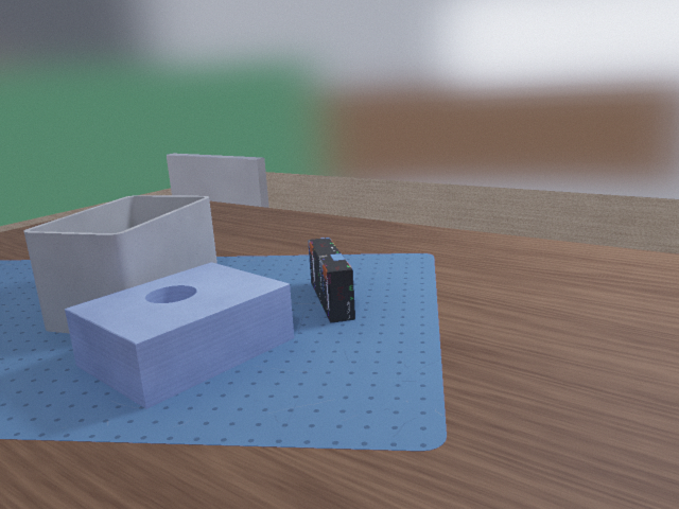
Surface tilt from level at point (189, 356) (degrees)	90°
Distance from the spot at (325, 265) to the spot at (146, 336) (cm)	13.7 cm
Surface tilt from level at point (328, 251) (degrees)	0°
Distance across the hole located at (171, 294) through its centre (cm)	3.1 cm
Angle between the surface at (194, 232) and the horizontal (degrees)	90°
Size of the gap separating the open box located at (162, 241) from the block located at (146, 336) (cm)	0.7 cm
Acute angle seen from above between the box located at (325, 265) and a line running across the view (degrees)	79°
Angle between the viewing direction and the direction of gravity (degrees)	73°
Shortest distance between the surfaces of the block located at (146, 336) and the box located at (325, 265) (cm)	3.0 cm
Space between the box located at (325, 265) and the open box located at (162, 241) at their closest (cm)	8.0 cm
